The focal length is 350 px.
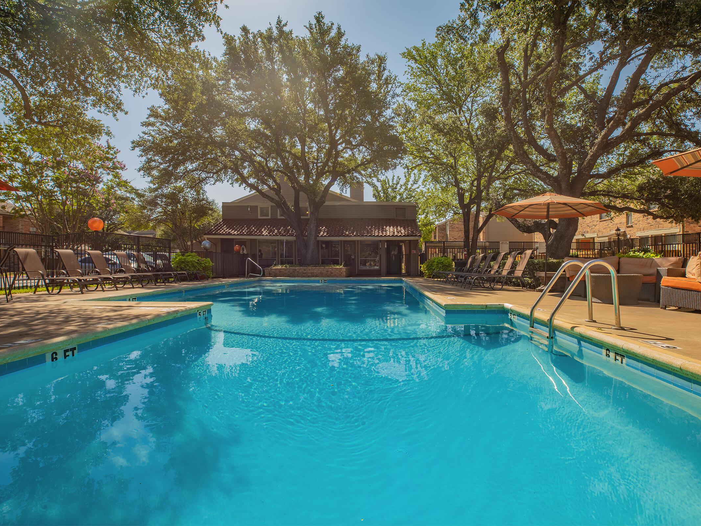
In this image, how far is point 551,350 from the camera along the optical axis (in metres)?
4.43

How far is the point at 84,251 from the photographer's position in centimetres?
1180

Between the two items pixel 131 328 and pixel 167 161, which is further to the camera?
pixel 167 161

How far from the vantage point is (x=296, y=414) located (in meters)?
2.83

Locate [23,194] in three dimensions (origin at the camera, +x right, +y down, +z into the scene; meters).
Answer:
(-17.92, -3.76, 20.09)

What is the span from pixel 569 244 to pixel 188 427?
12.6 meters

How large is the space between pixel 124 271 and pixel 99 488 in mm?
11310

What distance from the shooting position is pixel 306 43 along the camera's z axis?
15732 mm

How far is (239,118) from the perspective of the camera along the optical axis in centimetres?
1645

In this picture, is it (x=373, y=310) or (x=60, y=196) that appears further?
(x=60, y=196)

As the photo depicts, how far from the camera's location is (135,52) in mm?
9840

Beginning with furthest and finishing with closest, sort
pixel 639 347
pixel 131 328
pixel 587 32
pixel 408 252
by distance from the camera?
pixel 408 252, pixel 587 32, pixel 131 328, pixel 639 347

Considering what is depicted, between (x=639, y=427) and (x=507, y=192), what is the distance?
16562 mm

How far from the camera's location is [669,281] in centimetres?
590

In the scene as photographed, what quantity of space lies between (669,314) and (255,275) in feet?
57.9

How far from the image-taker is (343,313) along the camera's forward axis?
25.0 ft

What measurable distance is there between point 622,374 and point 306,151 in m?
18.2

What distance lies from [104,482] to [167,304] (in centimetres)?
557

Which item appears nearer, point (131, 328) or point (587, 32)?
point (131, 328)

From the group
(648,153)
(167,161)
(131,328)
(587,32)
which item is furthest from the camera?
(167,161)

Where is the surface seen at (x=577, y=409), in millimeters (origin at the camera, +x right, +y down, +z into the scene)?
(1884, 1212, 2813)

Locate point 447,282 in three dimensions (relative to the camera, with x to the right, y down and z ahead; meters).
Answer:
(3.79, 0.77, 13.46)

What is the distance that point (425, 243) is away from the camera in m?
21.3
